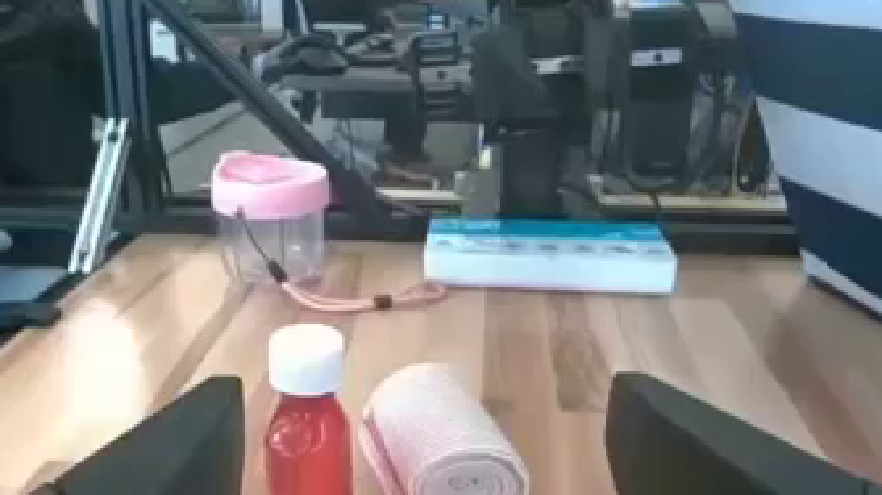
1. Please report the distance between the fingertips and the knitted white gauze roll.
[A] 391 millimeters [B] 267 millimeters
B
